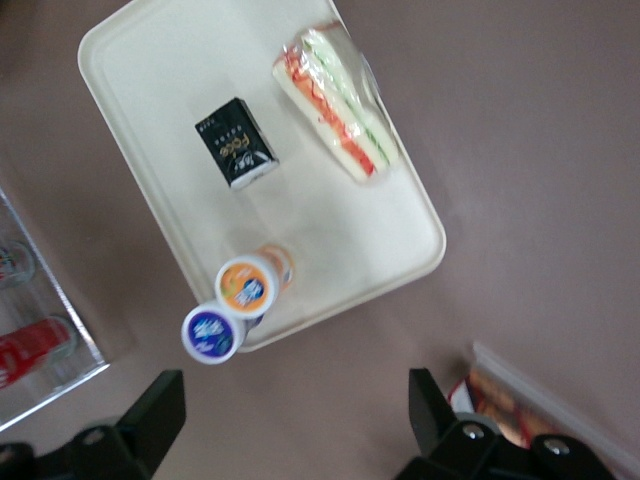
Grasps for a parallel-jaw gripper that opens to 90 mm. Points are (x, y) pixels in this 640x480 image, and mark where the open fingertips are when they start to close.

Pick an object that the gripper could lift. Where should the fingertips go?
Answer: [[204, 159], [277, 124]]

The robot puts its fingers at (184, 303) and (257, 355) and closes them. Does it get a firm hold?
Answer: Yes

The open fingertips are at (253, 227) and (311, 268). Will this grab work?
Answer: No

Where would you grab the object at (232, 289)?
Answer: [[213, 280], [267, 324]]

